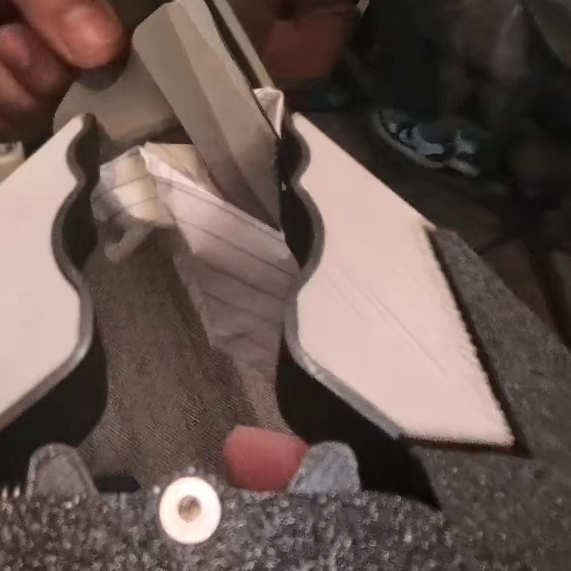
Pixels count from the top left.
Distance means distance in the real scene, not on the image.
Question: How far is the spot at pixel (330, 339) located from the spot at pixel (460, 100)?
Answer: roughly 144.1 centimetres

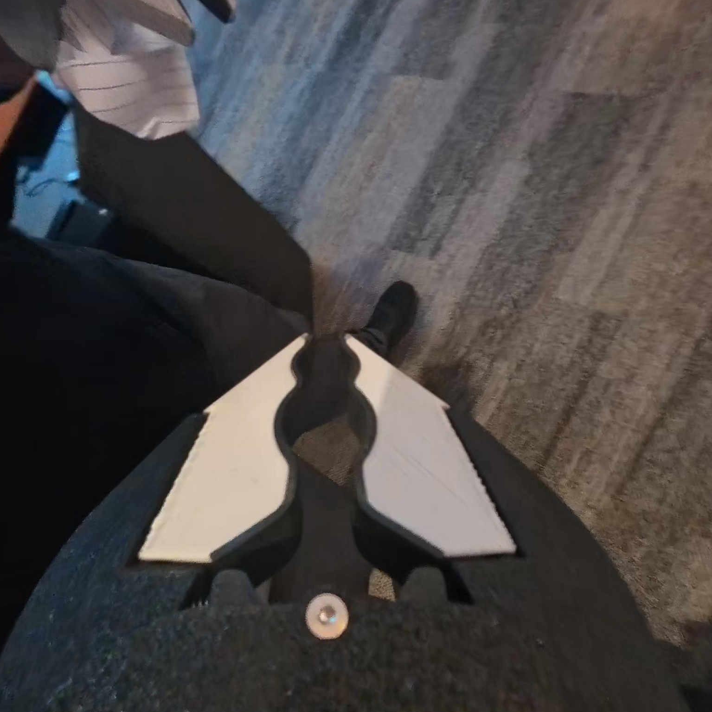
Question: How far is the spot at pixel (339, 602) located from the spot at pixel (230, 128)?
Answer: roughly 166.6 centimetres

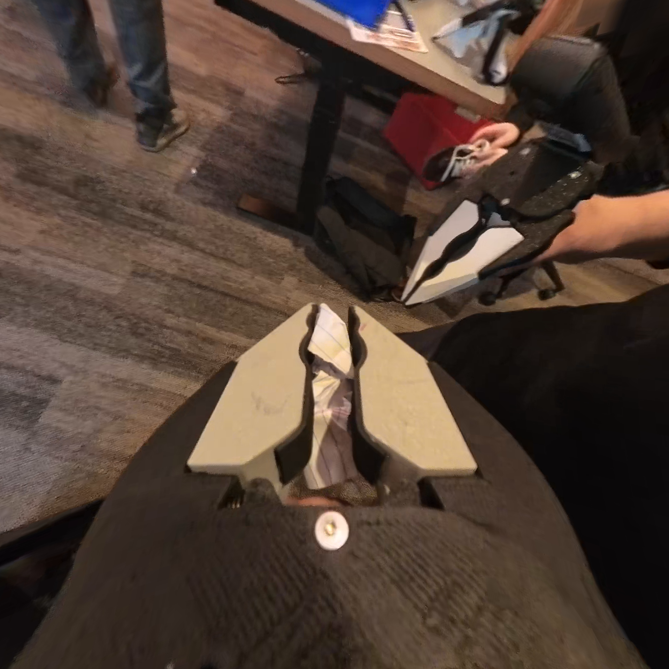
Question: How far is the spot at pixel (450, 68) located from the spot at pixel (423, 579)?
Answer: roughly 86.2 centimetres

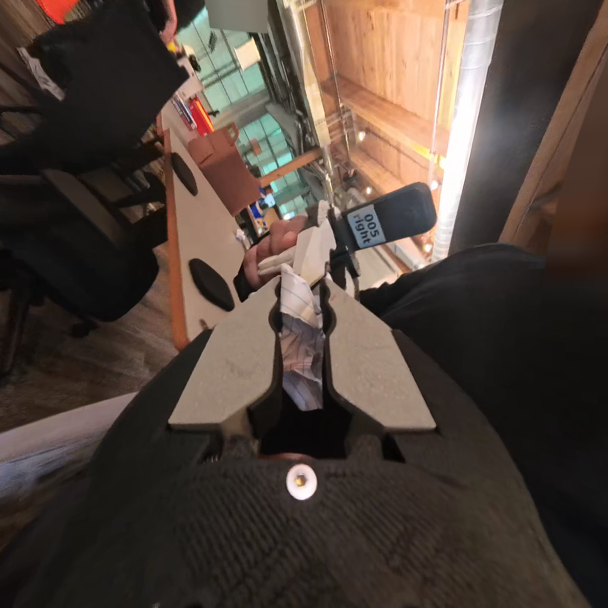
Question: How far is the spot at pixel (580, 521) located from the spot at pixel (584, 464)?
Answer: roughly 3.9 centimetres

